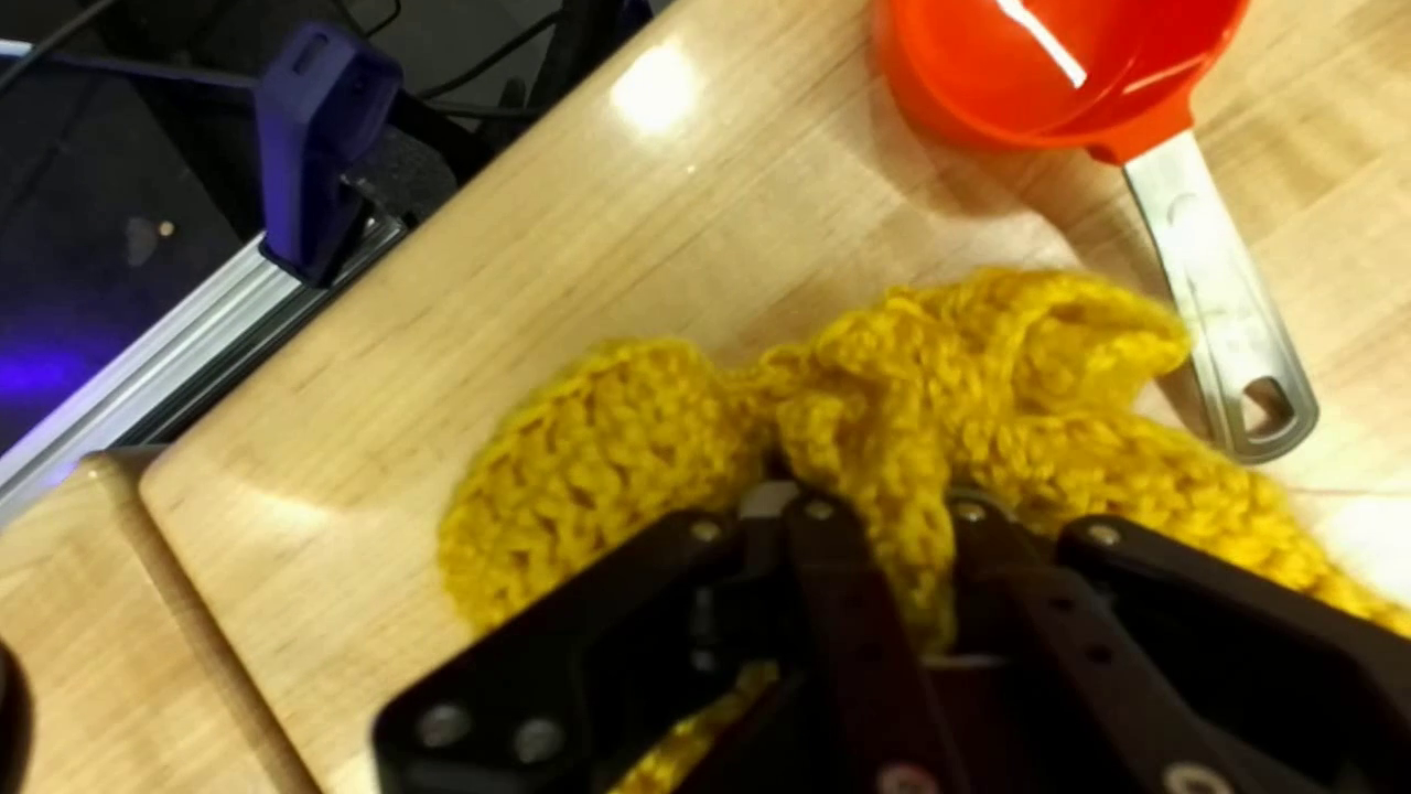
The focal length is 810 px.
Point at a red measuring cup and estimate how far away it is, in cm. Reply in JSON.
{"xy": [1036, 88], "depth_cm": 17.3}
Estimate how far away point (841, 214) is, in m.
0.185
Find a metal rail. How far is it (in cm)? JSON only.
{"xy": [200, 321], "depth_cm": 29.0}
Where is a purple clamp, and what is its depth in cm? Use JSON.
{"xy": [313, 142], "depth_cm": 24.0}
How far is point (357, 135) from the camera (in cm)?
25.4
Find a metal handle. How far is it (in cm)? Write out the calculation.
Location: (1214, 264)
Opposite edges: (1170, 139), (1276, 458)
Span in the image = √((1276 - 1170)² + (458 - 139)²) = 336 px
Real span ≈ 6.9 cm
Depth = focal length × real span / span in the image = 810 × 6.9 / 336 = 16.6 cm
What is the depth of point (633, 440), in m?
0.160
